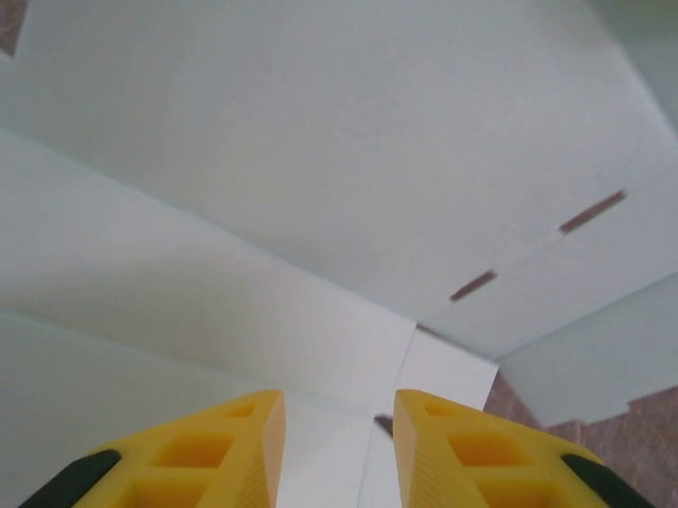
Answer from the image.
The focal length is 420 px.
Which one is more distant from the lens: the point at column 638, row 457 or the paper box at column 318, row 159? the point at column 638, row 457
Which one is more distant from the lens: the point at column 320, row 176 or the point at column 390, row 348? the point at column 390, row 348
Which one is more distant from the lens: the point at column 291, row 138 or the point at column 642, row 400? the point at column 642, row 400
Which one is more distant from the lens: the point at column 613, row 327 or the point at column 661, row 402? the point at column 661, row 402
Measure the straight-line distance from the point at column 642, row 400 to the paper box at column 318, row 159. 32 centimetres
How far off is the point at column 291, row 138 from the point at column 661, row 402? 35 centimetres
